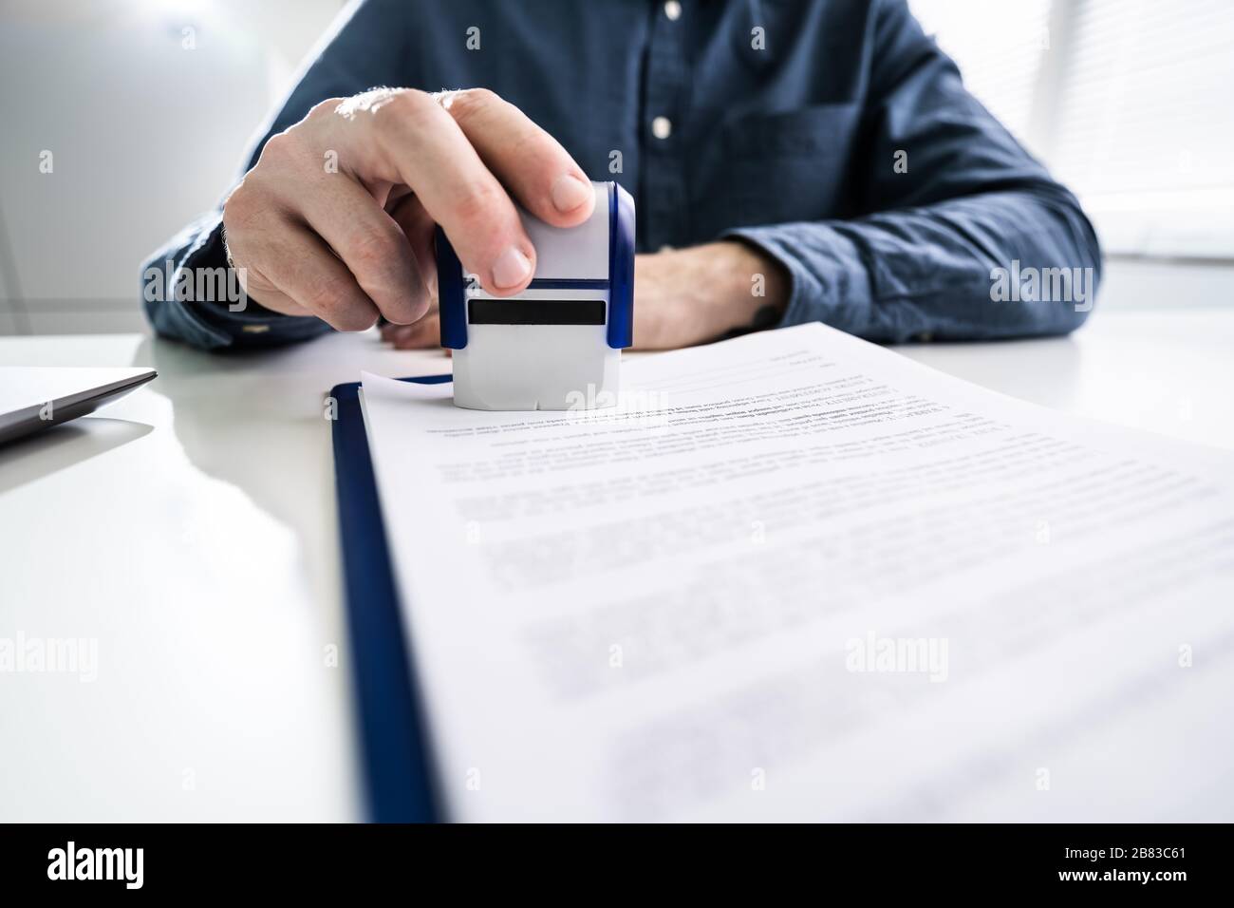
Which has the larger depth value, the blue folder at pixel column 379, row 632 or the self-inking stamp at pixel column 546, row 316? the self-inking stamp
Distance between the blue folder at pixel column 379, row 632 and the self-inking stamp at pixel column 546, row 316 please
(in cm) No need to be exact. 13 cm
